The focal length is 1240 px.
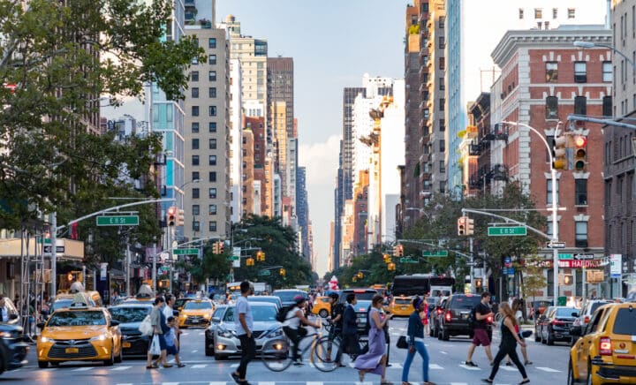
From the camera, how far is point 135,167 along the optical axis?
37156 mm

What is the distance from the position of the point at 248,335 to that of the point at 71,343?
932 cm

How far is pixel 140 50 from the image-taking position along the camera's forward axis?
36312 millimetres

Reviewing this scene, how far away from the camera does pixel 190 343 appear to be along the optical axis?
46844 mm

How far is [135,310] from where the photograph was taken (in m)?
37.3

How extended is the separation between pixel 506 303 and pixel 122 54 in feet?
47.1

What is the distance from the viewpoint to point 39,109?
118 feet

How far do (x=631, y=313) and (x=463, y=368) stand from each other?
465 inches

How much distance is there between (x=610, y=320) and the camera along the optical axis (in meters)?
20.0

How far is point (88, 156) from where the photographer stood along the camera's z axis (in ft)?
123

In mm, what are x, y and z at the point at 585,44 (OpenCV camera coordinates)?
(8247, -4566, 38375)

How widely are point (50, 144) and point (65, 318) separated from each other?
689cm

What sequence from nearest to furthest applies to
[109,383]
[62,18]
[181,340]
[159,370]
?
[109,383] < [159,370] < [62,18] < [181,340]

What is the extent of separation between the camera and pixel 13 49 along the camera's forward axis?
33.3m

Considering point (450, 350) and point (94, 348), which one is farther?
point (450, 350)

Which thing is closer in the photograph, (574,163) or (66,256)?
(574,163)

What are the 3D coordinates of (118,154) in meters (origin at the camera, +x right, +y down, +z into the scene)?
(-5.95, -1.15, 37.12)

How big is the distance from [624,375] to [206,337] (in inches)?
777

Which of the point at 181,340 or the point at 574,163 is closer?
the point at 574,163

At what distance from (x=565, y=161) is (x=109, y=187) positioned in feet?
45.5

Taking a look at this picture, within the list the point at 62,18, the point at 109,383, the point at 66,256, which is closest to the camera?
the point at 109,383

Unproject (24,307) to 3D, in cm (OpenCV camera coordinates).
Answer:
(-1534, 602, 6494)

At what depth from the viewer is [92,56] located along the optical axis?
35125mm
